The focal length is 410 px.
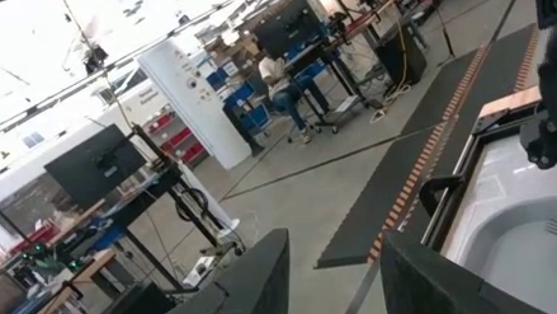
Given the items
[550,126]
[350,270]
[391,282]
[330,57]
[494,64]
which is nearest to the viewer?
[391,282]

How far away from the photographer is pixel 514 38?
336.4cm

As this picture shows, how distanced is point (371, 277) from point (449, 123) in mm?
1386

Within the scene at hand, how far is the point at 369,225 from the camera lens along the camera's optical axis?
2438 millimetres

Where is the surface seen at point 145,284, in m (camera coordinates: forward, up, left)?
(2.574, -0.795, 0.831)

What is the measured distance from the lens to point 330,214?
9.663ft

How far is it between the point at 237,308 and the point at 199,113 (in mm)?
5483

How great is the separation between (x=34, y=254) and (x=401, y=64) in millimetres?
3512

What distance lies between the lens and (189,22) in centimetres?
539.5

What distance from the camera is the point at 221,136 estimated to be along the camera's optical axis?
554.3cm

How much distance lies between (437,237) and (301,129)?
14.626 feet

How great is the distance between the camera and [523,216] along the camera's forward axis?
0.494 metres

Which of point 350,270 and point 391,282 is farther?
point 350,270

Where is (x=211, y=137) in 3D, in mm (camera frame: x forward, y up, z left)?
(5459, 245, 874)

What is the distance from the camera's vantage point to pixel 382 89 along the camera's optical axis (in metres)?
4.279

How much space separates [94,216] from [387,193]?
2.030m

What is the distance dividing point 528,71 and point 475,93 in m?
0.380

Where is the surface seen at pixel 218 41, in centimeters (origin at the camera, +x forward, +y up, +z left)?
(562.7, 154.5, 79.3)

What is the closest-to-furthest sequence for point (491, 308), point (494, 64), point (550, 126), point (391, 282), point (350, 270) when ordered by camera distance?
point (491, 308) → point (391, 282) → point (550, 126) → point (350, 270) → point (494, 64)

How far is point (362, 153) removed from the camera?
3.490 meters

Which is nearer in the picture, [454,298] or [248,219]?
[454,298]

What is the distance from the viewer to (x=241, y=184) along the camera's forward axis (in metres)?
5.174

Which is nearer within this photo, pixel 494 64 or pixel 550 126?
pixel 550 126
